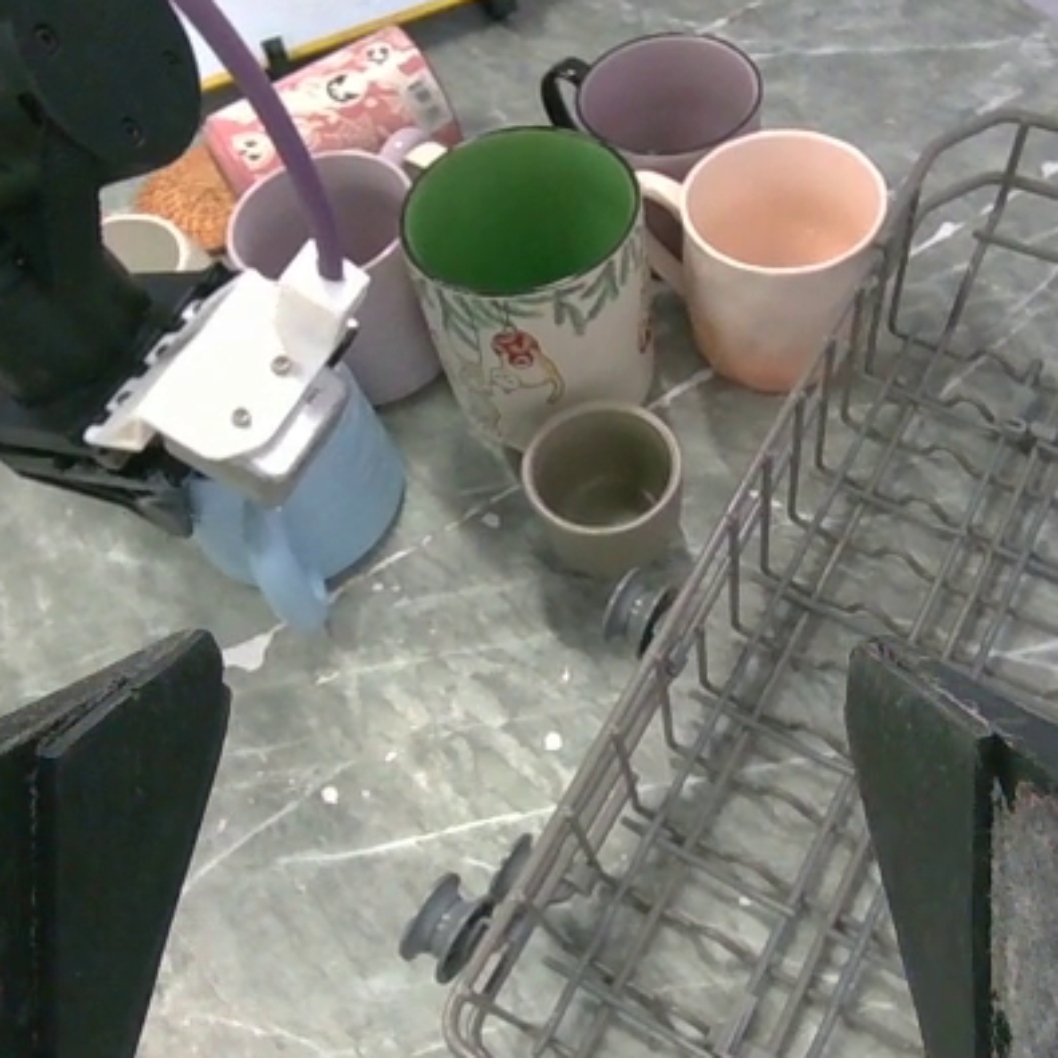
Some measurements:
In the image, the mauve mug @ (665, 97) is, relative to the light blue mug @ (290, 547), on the right.
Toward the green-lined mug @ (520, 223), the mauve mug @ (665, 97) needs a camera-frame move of 0.07 m left, 0.08 m down and 0.04 m back.
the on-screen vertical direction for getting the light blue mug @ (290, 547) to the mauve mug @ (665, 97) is up
